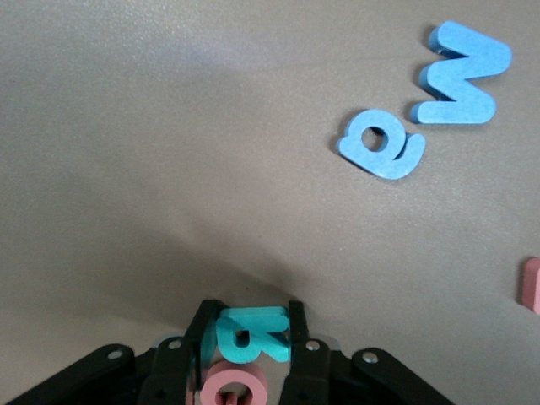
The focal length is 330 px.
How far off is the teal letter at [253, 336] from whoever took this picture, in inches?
5.9 in.
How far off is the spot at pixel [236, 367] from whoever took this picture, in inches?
6.1 in.
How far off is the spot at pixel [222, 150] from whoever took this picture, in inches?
5.5 in.
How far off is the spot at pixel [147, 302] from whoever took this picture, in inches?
6.0 in.
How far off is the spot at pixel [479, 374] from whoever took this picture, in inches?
6.6 in.
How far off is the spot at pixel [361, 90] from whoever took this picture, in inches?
5.3 in.
